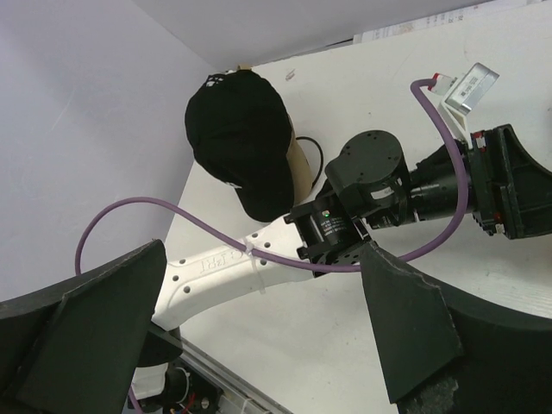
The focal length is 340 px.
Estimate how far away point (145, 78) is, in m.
0.861
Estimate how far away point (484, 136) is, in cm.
30.2
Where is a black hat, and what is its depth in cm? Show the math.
Position in the image: (240, 133)
Edges: (201, 164), (291, 127)
Span in the image = sqrt((291 - 201)^2 + (164 - 127)^2) = 97 px
Actual span: about 15.6 cm
Distance = focal length * actual span / span in the image = 340 * 15.6 / 97 = 54.7 cm
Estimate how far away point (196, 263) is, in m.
0.369
